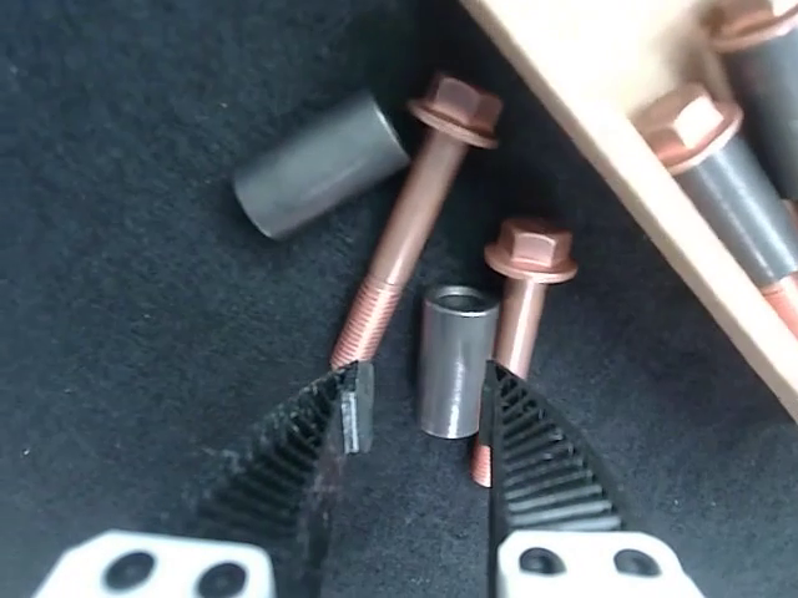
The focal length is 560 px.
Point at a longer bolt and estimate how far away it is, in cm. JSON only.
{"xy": [412, 229], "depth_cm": 13.9}
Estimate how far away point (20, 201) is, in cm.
14.6
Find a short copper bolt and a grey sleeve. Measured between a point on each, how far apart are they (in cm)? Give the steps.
Short copper bolt: at (524, 305), depth ≈ 14.7 cm
Grey sleeve: at (455, 361), depth ≈ 14.7 cm
Offset across the image ≈ 2.3 cm
Depth offset = 14.7 - 14.7 = 0.0 cm
Straight-line distance = √(offset across the image² + depth offset²) = √(2.3² + 0.0²) = 2.3 cm
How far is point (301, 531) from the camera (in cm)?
8.7
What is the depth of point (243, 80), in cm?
13.5
